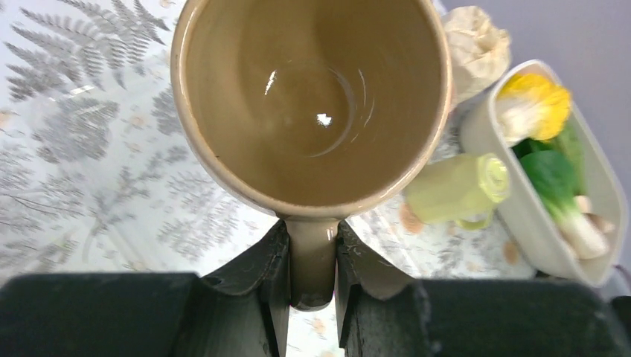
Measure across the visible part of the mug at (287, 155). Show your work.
True size ≈ 7.5 cm
Opposite edges: (196, 155), (429, 155)
Size in the image = 429 - 196 = 233 px
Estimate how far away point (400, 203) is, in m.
0.44
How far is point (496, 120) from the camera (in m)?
0.47
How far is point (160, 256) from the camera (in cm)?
28.7
